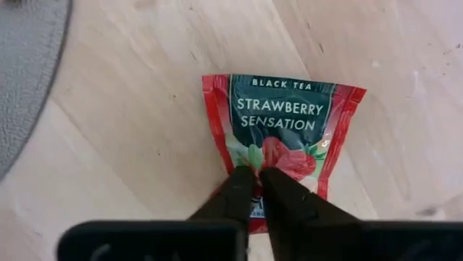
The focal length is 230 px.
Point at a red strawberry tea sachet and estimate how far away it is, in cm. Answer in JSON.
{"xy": [278, 117], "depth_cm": 9.9}
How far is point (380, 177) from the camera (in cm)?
11.7
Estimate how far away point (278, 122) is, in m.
0.10
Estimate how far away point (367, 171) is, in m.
0.12
